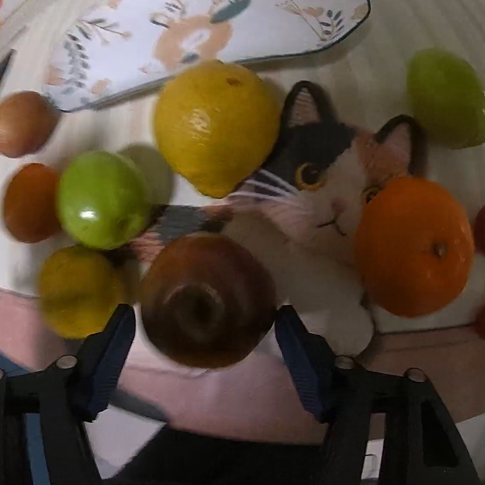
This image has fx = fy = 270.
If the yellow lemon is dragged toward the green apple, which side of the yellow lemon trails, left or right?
right
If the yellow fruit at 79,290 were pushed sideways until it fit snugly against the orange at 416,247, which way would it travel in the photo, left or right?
right
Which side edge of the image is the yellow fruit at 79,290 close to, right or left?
left
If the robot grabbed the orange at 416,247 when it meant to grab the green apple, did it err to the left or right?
right
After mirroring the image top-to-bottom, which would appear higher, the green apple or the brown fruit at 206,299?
the brown fruit
